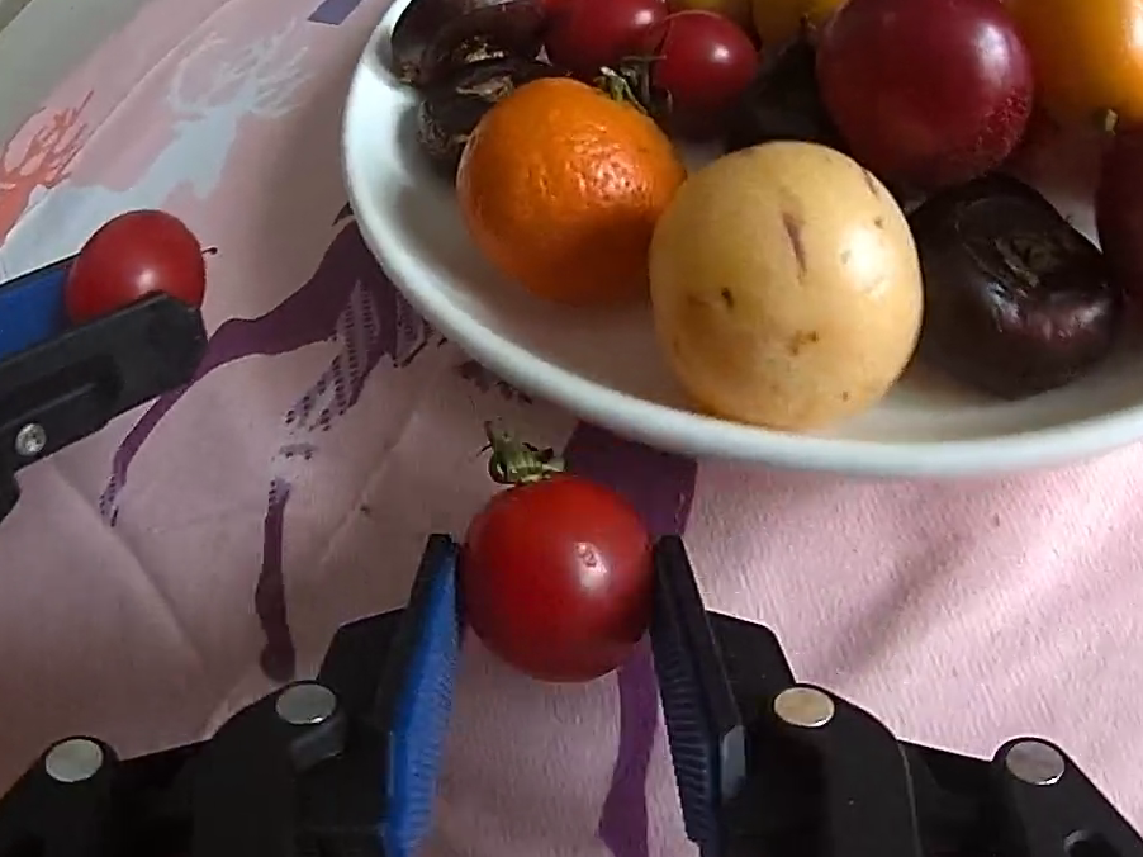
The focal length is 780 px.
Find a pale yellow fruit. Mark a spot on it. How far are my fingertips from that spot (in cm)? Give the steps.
Where the fingertips would meet: pixel (565, 577), depth ≈ 12.9 cm
Pale yellow fruit: pixel (783, 285), depth ≈ 9.7 cm
Ahead = object depth - fingertip depth = 9.7 - 12.9 = -3.2 cm
Right of the fingertips ≈ 2.8 cm
Down from the fingertips ≈ -4.6 cm
Distance = sqrt(ahead^2 + right^2 + down^2) = sqrt((-3.2)^2 + 2.8^2 + (-4.6)^2) = 6.3 cm
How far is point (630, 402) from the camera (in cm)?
11.3
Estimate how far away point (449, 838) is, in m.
0.116
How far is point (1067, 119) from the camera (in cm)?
11.7
